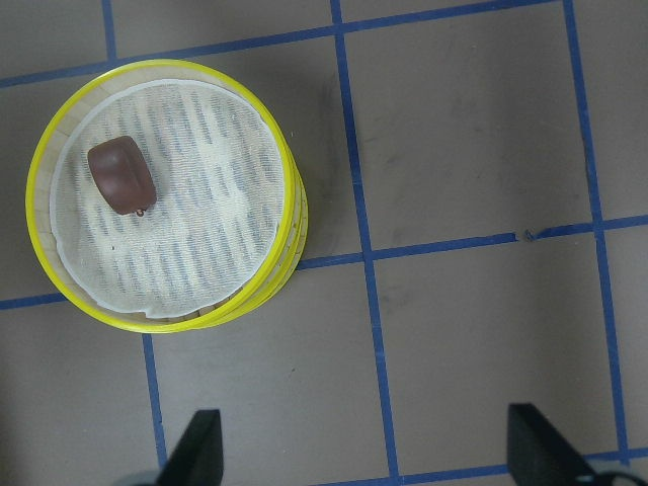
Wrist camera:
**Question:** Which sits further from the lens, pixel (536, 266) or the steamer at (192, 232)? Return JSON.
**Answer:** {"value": "pixel (536, 266)"}

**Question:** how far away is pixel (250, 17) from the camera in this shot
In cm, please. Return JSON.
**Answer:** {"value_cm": 48.9}

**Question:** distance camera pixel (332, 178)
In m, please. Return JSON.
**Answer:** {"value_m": 0.489}

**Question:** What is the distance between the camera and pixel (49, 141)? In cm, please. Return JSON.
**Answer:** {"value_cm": 39.4}

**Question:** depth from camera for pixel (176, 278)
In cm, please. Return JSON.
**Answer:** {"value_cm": 40.5}

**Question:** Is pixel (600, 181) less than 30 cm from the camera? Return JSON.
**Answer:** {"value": false}

